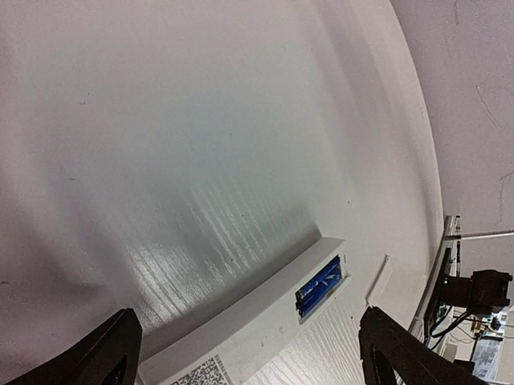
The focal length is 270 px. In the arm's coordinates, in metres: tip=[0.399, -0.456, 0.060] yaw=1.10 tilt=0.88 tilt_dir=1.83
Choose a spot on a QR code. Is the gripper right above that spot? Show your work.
QR code: pixel (211, 373)
Going straight down, the gripper lands at: (191, 302)
Gap right in the picture ≈ -0.002 m
Gap up in the picture ≈ -0.031 m
Picture right, in the arm's axes = (cos(yaw), sin(yaw)) = (cos(1.10), sin(1.10)) = (0.454, 0.891)
Picture up, in the arm's axes = (-sin(yaw), cos(yaw)) = (-0.891, 0.454)
Move = gap right × picture right + gap up × picture up = -0.002 × (0.454, 0.891) + (-0.031) × (-0.891, 0.454) = (0.027, -0.016) m
New position = tip + move = (0.399, -0.456) + (0.027, -0.016) = (0.426, -0.472) m
Distance to move = √(0.027² + (-0.016)²) = 0.031 m
Lined up (within 0.02 m)? 0.031 ≥ 0.02, so no
